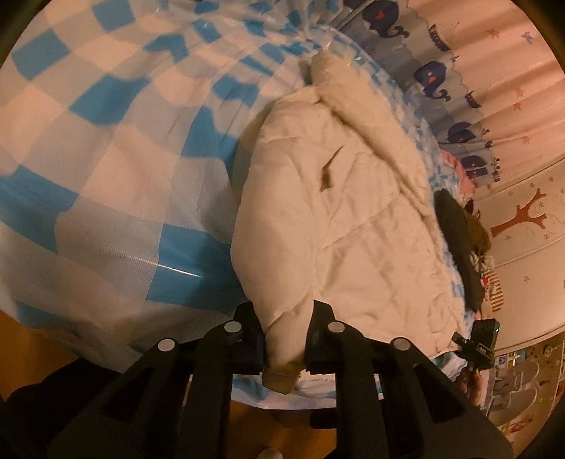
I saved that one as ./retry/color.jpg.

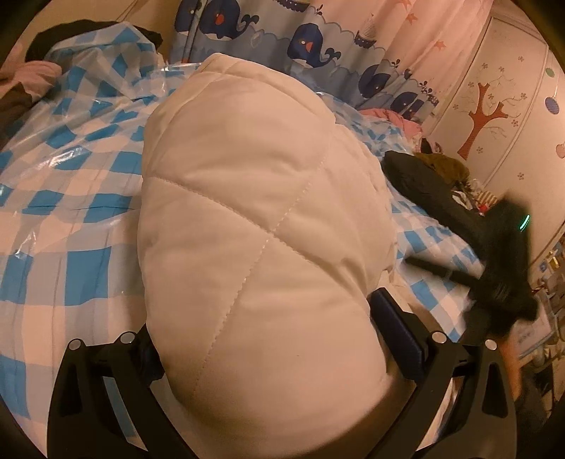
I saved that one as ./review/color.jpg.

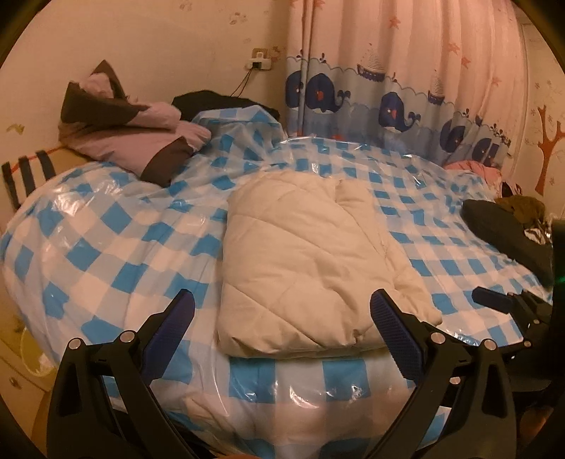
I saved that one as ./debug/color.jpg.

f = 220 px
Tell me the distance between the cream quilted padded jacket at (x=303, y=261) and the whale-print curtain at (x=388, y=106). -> The cream quilted padded jacket at (x=303, y=261) and the whale-print curtain at (x=388, y=106) are 112.5 cm apart.
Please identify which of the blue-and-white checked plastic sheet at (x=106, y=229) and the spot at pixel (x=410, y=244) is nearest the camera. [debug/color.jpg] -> In the depth comparison of the blue-and-white checked plastic sheet at (x=106, y=229) and the spot at pixel (x=410, y=244), the closer one is the blue-and-white checked plastic sheet at (x=106, y=229).
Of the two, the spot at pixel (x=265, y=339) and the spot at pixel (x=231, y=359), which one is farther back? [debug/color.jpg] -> Of the spot at pixel (x=265, y=339) and the spot at pixel (x=231, y=359), the one farther from the camera is the spot at pixel (x=231, y=359).
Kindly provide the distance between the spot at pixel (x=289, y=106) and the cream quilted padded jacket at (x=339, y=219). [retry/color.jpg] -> The direct distance between the spot at pixel (x=289, y=106) and the cream quilted padded jacket at (x=339, y=219) works out to 14.6 cm.
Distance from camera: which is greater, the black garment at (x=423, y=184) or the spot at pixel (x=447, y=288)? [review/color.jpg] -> Comparing how far the black garment at (x=423, y=184) and the spot at pixel (x=447, y=288) are from the camera, the farther is the black garment at (x=423, y=184).
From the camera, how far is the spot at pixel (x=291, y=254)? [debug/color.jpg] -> Looking through the camera, the spot at pixel (x=291, y=254) is about 24.5 cm away.
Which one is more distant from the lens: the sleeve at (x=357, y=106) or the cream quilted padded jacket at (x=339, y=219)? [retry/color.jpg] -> Of the sleeve at (x=357, y=106) and the cream quilted padded jacket at (x=339, y=219), the camera is farther from the sleeve.
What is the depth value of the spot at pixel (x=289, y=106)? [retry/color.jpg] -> The distance from the camera to the spot at pixel (x=289, y=106) is 23.1 cm.
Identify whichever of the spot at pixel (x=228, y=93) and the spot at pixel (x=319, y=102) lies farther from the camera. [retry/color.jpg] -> Of the two, the spot at pixel (x=228, y=93) and the spot at pixel (x=319, y=102), the farther is the spot at pixel (x=319, y=102).
